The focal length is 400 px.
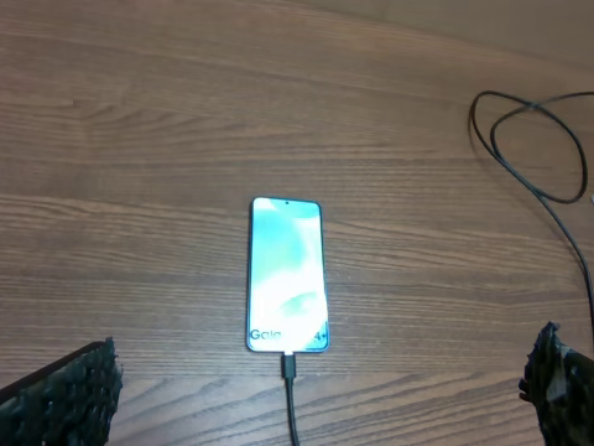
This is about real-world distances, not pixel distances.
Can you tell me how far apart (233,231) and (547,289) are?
1.230 ft

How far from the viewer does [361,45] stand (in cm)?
59.8

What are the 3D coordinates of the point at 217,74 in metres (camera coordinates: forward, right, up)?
(0.502, -0.099, 0.183)

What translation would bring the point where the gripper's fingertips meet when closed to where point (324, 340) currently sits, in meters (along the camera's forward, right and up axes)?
(0.274, 0.023, -0.074)

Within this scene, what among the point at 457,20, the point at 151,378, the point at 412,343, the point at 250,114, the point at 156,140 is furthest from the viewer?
the point at 457,20

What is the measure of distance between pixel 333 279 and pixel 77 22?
0.431 metres

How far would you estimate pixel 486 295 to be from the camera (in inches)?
17.39

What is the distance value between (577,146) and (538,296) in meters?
0.303

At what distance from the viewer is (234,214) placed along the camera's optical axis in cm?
41.7

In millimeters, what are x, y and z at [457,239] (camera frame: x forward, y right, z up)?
(469, 190, -20)

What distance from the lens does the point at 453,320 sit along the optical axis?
418mm

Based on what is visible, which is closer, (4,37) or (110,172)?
(110,172)

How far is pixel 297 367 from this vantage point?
0.360 metres

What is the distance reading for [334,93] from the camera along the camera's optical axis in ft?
1.758

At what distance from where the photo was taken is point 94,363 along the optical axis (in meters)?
0.082

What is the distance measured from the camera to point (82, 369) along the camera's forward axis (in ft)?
0.250

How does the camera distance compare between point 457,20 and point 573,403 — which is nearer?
point 573,403

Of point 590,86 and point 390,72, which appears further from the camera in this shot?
point 590,86

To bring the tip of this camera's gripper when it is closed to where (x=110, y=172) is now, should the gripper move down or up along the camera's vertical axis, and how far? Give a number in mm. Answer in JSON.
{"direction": "up", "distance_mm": 84}

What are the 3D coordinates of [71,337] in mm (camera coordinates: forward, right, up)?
(331, -183, -93)

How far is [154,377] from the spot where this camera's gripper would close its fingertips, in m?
0.279

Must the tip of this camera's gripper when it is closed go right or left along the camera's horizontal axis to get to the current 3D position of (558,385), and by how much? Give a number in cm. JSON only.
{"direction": "right", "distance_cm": 5.3}

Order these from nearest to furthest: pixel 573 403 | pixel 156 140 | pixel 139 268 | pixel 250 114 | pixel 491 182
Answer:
pixel 573 403
pixel 139 268
pixel 156 140
pixel 250 114
pixel 491 182

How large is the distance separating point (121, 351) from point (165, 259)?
0.087 metres

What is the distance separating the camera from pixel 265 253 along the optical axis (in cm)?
39.8

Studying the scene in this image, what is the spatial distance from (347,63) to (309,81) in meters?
0.074

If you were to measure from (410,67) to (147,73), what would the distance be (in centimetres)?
37.4
